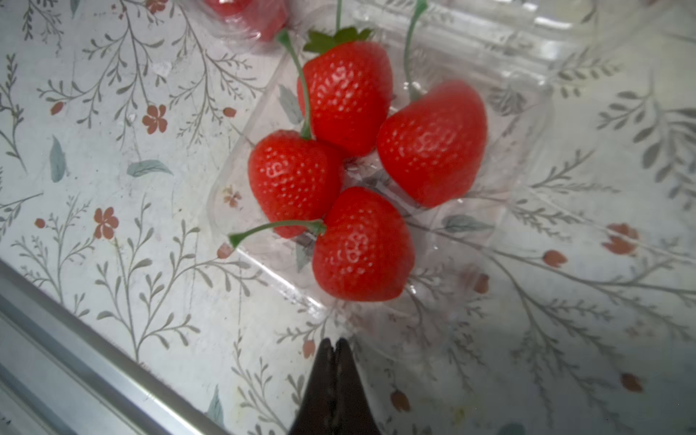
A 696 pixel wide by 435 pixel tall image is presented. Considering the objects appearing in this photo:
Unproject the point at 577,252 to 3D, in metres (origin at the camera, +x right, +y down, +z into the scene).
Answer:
(0.098, 0.015, 0.099)

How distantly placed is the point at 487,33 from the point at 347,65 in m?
0.078

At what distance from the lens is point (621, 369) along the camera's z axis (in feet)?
0.302

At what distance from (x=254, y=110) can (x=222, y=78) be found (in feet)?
0.095

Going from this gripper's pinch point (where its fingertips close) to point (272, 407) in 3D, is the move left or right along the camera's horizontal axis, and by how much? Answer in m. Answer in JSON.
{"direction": "left", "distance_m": 0.030}

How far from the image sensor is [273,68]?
13.4 cm

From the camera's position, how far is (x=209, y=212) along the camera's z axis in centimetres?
13.0

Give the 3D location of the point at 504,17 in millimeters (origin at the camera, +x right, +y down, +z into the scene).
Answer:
(80, -87, 116)

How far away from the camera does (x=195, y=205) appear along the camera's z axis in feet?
0.433

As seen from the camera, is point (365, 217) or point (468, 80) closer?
point (365, 217)

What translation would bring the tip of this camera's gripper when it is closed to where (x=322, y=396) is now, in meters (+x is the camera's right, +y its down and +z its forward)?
(-0.005, -0.004, -0.029)

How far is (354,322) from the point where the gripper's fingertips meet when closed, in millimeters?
18

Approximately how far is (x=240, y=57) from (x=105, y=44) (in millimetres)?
100

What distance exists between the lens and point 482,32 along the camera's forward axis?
4.59 inches

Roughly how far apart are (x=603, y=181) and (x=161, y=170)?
0.213 m

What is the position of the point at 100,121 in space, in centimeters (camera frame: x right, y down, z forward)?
(-14.7, -5.3, 15.1)

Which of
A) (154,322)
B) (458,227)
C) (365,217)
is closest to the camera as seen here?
(365,217)

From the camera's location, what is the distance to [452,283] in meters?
0.106

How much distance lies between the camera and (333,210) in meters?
0.095

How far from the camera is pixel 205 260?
0.127 metres

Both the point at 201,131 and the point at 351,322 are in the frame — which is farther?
the point at 201,131

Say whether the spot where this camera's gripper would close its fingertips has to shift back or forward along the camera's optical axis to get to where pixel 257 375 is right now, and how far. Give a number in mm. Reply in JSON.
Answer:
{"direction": "forward", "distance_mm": 20}

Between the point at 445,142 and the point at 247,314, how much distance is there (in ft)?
0.369

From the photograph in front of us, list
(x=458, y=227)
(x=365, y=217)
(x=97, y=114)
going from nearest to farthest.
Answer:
(x=365, y=217) → (x=458, y=227) → (x=97, y=114)

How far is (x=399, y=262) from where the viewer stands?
90mm
